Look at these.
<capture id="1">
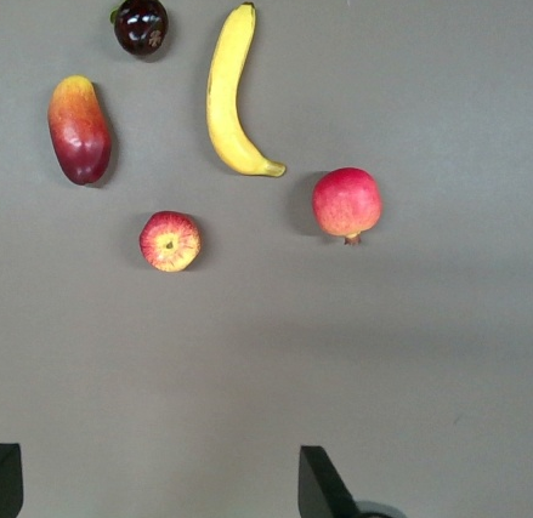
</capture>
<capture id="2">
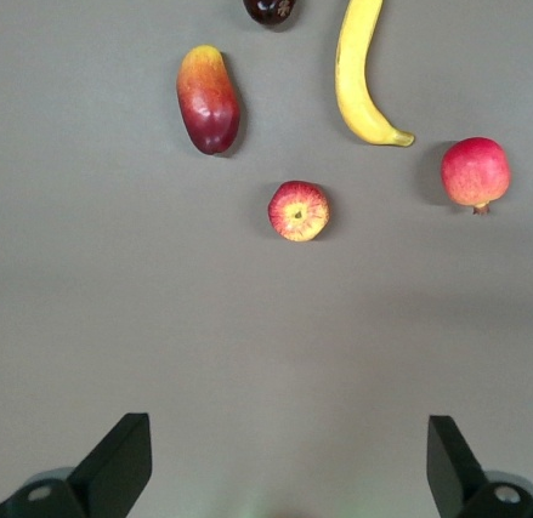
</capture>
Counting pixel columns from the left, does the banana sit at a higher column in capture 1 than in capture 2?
No

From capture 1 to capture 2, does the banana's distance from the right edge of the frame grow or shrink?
Shrink

